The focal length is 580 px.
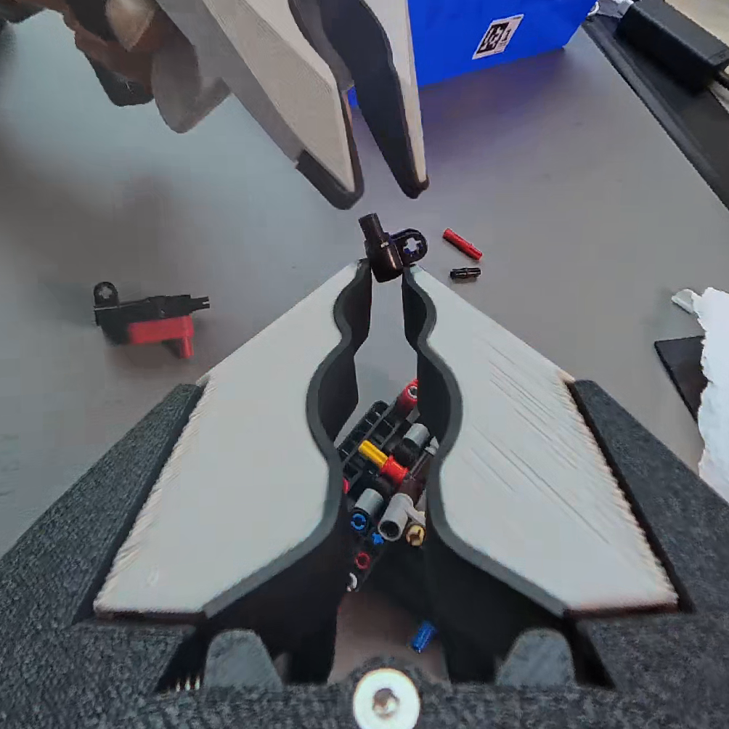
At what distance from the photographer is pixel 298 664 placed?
0.186 meters

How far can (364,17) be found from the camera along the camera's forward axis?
0.143 meters

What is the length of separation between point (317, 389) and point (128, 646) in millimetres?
44

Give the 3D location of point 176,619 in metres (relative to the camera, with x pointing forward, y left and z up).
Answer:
(0.066, 0.020, -0.027)

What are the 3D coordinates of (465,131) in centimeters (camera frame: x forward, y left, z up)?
(36.9, -6.8, 15.4)

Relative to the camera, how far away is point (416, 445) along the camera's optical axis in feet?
0.682

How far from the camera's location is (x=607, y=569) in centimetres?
6.8

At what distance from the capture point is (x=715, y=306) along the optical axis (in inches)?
12.60

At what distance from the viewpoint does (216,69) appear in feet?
0.424

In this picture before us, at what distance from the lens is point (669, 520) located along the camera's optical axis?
0.238ft

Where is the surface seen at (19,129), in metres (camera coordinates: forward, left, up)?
(0.262, 0.152, 0.106)

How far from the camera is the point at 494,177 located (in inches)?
13.82

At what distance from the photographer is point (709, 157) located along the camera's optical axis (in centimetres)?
45.6
